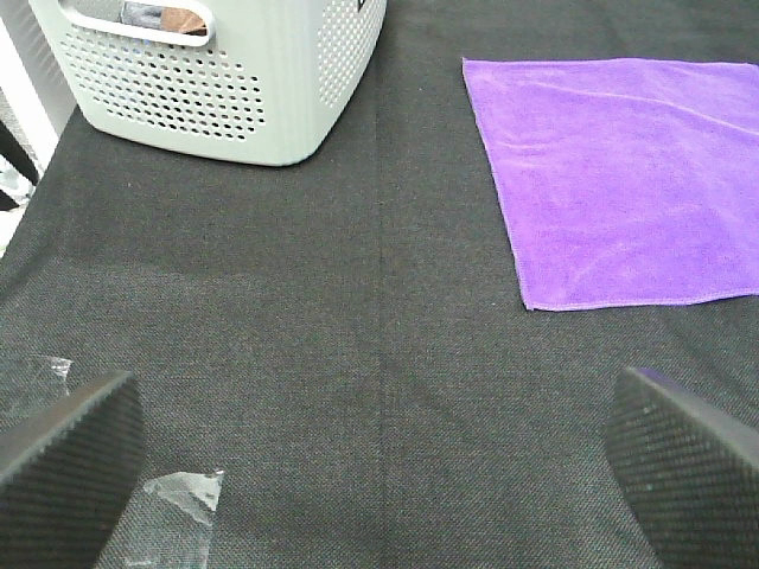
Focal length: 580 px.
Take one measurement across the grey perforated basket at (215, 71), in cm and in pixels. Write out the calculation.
Actual span ≈ 26.3 cm
Edges: (68, 83), (358, 83)
Span in pixels = 358 − 68 = 290 px
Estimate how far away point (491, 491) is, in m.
0.358
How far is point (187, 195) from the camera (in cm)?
51.4
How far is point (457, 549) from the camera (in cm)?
33.7
